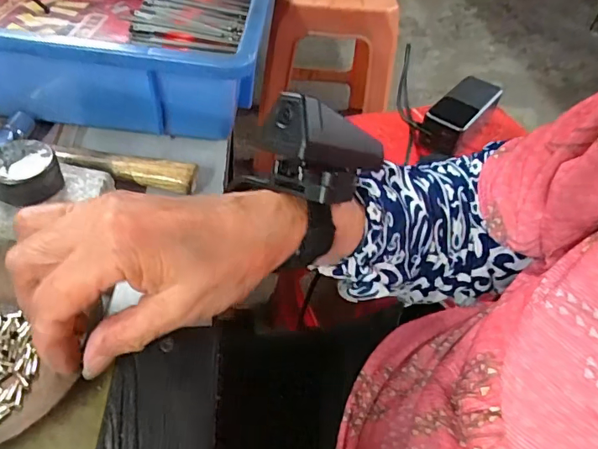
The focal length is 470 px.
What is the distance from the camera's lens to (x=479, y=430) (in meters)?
0.213

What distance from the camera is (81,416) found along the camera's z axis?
21.5cm

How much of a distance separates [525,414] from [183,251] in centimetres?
15.4

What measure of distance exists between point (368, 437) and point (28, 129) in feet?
1.064

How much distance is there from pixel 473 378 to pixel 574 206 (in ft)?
0.311

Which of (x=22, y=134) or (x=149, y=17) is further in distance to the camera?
(x=149, y=17)

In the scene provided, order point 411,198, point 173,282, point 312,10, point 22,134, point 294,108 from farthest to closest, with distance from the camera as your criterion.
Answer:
point 312,10, point 22,134, point 411,198, point 294,108, point 173,282

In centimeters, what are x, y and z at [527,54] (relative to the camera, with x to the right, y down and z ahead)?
(97.5, -73.1, 208.5)

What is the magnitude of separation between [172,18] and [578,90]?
1.762 meters

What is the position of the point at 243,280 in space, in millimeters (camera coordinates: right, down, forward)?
(-25, 25, 213)

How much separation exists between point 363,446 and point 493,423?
0.371ft

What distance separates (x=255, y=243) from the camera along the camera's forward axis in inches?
8.37

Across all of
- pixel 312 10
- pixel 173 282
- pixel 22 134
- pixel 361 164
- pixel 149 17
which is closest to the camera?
pixel 173 282

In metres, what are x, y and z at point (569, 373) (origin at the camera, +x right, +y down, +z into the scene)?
(0.107, 0.059, 0.194)

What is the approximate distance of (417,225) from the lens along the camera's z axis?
0.298 meters

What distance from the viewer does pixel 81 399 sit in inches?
8.70

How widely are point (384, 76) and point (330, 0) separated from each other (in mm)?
237

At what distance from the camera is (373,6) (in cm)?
106.9

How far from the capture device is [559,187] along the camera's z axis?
23.1cm

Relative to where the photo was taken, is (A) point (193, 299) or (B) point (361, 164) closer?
(A) point (193, 299)

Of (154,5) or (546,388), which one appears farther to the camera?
(154,5)

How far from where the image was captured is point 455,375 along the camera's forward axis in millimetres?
271

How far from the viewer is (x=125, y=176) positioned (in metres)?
0.316
